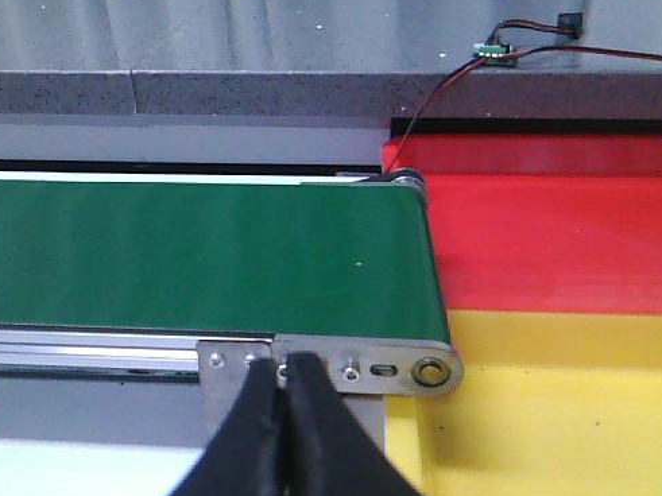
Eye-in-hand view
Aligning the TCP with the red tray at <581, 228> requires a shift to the right.
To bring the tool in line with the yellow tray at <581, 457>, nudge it right.
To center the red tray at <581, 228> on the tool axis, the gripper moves 21.7 cm right and 10.2 cm down.
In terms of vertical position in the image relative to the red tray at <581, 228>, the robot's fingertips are further down.
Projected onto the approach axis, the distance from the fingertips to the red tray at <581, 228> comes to 36.3 cm.
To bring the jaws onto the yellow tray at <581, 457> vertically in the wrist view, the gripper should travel 13.8 cm down.
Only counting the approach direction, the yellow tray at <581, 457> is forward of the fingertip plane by 15.6 cm.
